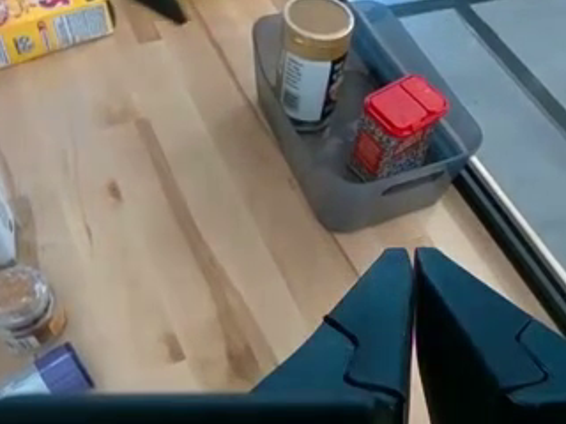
The straight-line distance between the surface at (172, 384) and the surface at (108, 249) is 11.7 cm.
When the surface at (455, 34) and the surface at (137, 264) are compared by distance to the camera, the closer is the surface at (137, 264).
In this image, the depth of the surface at (108, 249) is roughly 46.2 cm.
Out of the surface at (172, 384) and the surface at (549, 22), the one further from the camera is the surface at (549, 22).
In this image, the surface at (430, 37) is behind the surface at (197, 288) by roughly 153.3 cm.
The actual distance between the surface at (197, 288) and the surface at (549, 22) is close to 214.9 cm.
